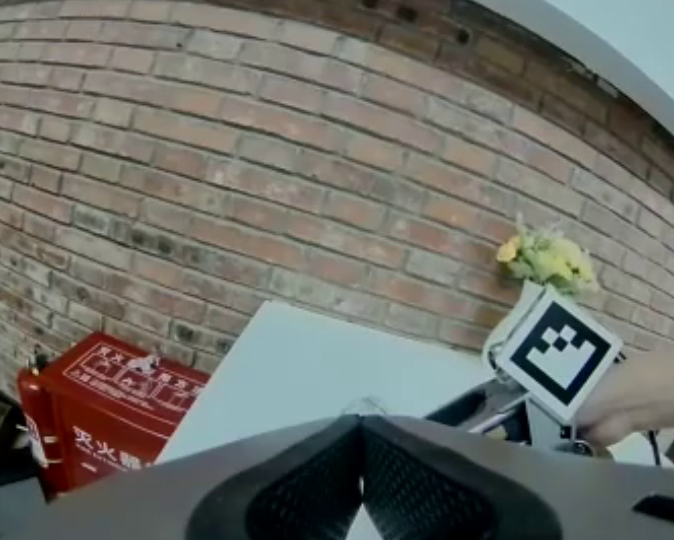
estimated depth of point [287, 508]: 63 mm
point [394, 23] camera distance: 486 mm
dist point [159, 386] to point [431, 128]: 731 mm
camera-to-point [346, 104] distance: 526 mm
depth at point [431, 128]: 534 mm
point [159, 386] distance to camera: 549 mm
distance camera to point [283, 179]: 557 mm
